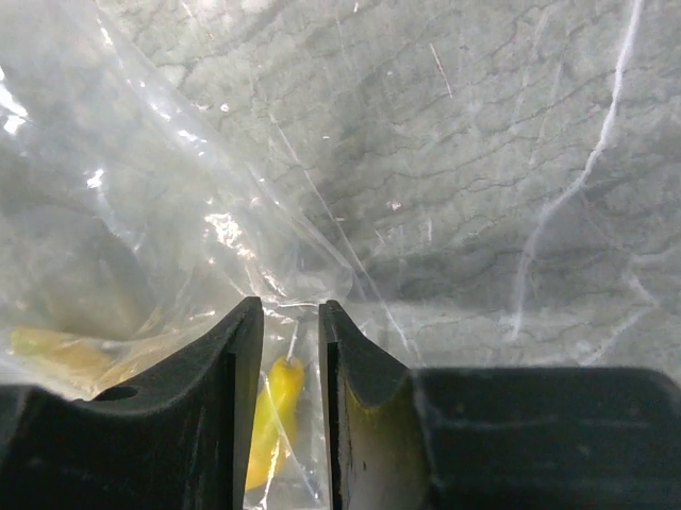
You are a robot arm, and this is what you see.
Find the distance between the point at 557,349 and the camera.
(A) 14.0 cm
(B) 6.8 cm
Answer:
A
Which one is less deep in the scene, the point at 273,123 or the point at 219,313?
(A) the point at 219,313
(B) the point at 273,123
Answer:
B
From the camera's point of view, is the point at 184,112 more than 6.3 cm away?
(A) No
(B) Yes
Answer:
B
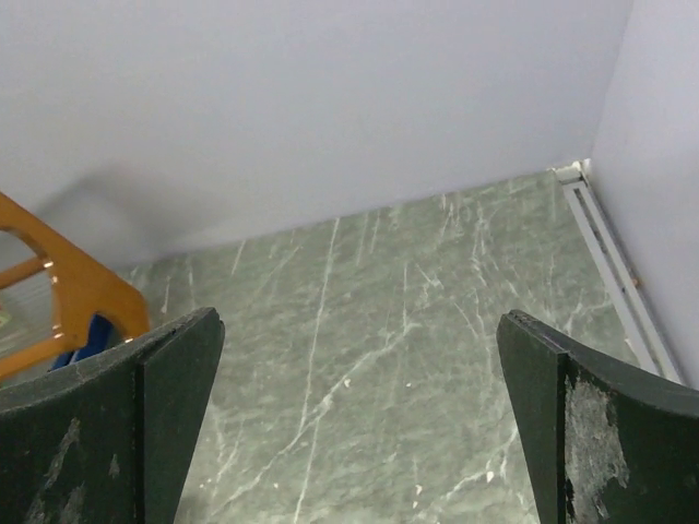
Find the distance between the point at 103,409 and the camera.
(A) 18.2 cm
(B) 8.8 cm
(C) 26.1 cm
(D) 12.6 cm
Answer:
B
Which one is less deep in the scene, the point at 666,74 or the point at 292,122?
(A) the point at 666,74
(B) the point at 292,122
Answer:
A
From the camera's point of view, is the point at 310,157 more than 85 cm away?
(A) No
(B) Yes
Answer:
A
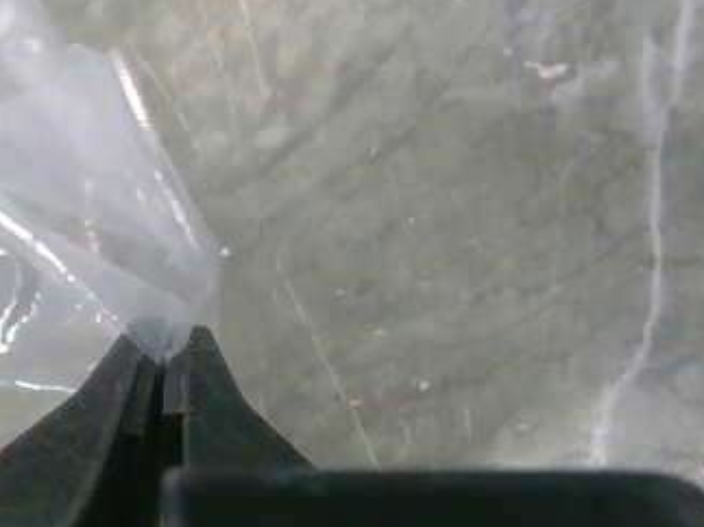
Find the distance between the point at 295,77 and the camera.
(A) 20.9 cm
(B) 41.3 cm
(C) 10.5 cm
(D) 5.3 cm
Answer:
A
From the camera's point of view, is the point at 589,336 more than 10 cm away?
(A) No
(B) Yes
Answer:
B
